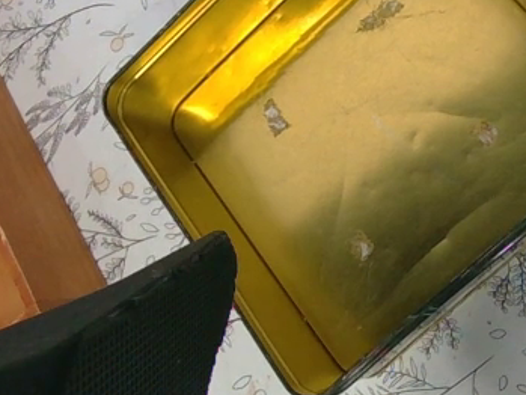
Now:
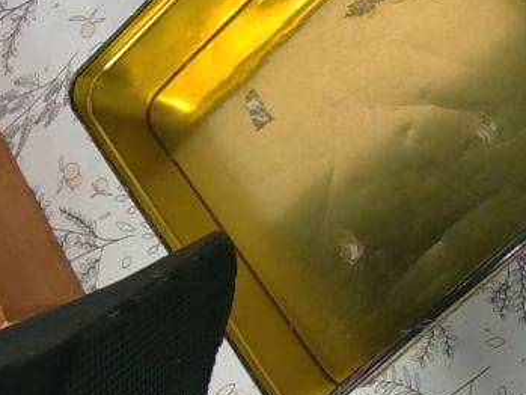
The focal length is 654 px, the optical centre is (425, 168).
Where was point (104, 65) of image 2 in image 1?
[134, 75]
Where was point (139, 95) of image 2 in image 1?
[164, 104]
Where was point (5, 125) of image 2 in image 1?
[38, 133]
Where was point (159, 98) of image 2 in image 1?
[183, 107]
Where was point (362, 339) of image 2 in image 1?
[371, 331]
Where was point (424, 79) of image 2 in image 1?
[430, 88]
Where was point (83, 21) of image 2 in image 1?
[113, 36]
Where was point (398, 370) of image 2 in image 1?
[405, 361]
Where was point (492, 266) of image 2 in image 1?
[490, 258]
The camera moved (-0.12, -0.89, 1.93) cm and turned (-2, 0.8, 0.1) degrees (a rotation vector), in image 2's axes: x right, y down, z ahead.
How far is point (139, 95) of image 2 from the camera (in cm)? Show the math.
In image 1: (164, 104)
Lens distortion: small
Corrected for the turn = (164, 104) rotated by (2, -0.8, -0.1) degrees = (152, 81)
Disparity in y = 81 − 95 = -14 px
Pixels from centre = 81 − 168 = -87 px
Depth = (focal length × move down − pixels from centre × move ahead) ÷ disparity = (654 × (-0.89) − (-87) × 1.93) ÷ (-14) = (-582.06 − (-167.91)) ÷ (-14) = -414.15 ÷ (-14) = 29.6 cm
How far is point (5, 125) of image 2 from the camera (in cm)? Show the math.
In image 1: (38, 133)
Lens distortion: small
Corrected for the turn = (38, 133) rotated by (2, -0.8, -0.1) degrees = (25, 110)
Disparity in x = 25 − 5 = 20 px
Pixels from centre = 25 − 425 = -400 px
Depth = (focal length × move right − pixels from centre × move ahead) ÷ disparity = (654 × (-0.12) − (-400) × 1.93) ÷ 20 = (-78.48 − (-772)) ÷ 20 = 693.52 ÷ 20 = 34.7 cm
